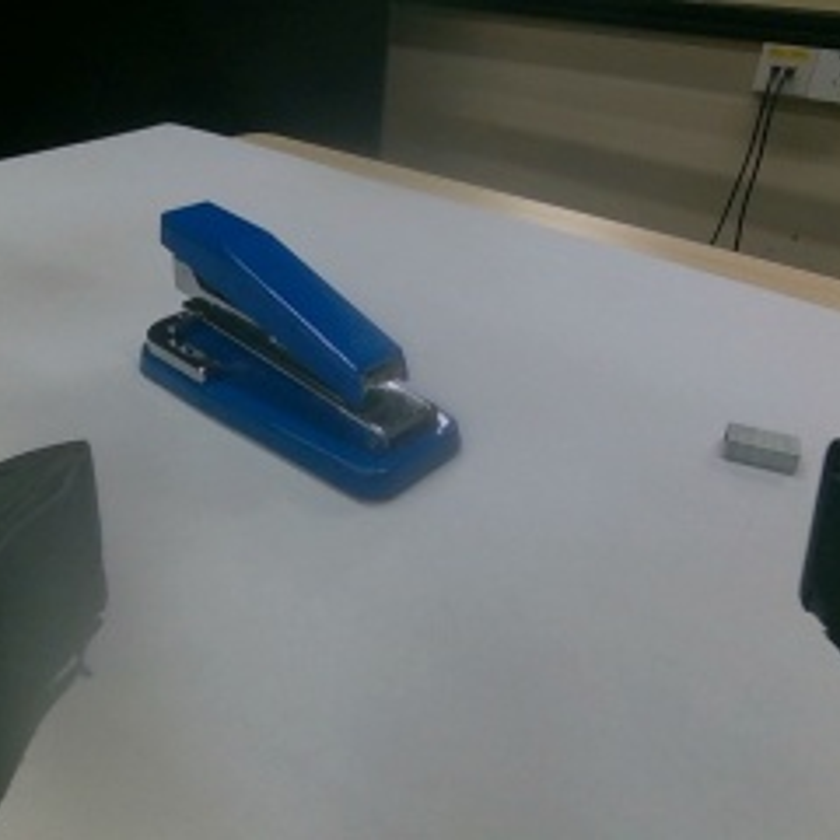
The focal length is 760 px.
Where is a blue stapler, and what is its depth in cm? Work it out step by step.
Position in the image: (274, 358)
Edge pixels: (249, 434), (335, 290)
Size in the image = √((335 - 249)² + (434 - 290)²) = 168 px
Real size ≈ 5.8 cm
Depth = focal length · real size / size in the image = 760 · 5.8 / 168 = 26.2 cm
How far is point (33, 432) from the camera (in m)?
0.269
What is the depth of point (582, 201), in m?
1.512
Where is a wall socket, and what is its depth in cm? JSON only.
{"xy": [831, 71], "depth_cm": 122.0}
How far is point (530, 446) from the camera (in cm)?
27.0
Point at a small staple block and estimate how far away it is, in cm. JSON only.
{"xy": [757, 446], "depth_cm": 26.0}
